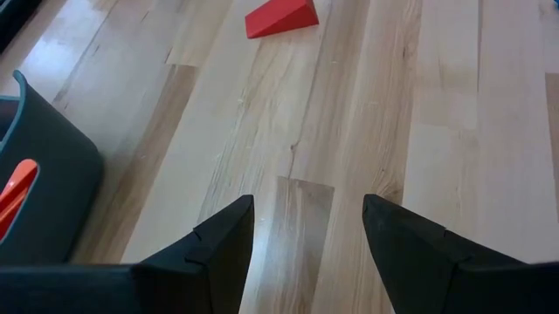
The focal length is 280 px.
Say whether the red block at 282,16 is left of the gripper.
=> Yes.
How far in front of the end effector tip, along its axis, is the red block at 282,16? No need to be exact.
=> Around 0.17 m to go.
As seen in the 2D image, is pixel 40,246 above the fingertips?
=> No.
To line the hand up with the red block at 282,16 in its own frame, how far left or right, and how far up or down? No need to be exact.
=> Go 0.01 m left and 0.09 m up.
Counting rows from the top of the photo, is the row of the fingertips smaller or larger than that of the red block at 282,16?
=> The row number is larger for the fingertips.
